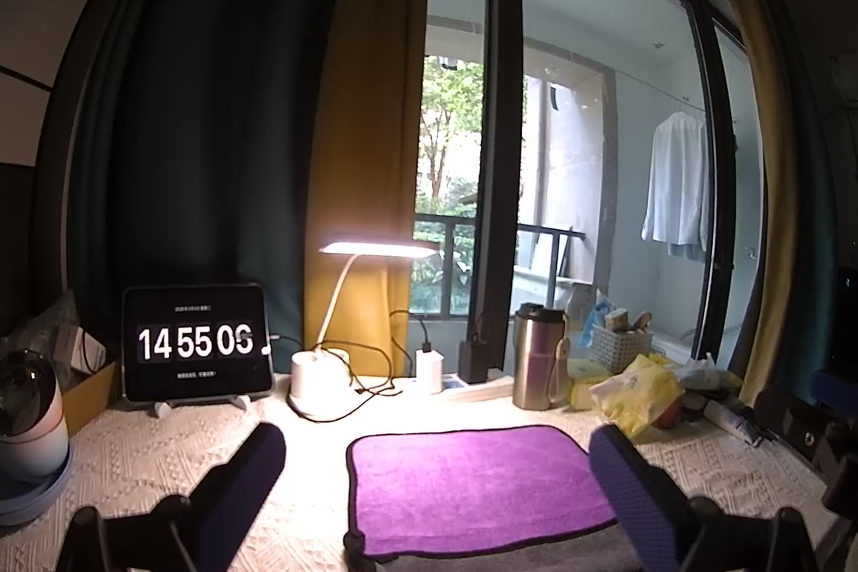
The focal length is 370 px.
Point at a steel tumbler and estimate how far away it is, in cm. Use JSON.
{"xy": [538, 358], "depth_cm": 54.2}
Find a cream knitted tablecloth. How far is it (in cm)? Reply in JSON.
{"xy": [293, 571], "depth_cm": 23.0}
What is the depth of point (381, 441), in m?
0.45
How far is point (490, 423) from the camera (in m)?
0.52
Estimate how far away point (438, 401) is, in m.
0.56
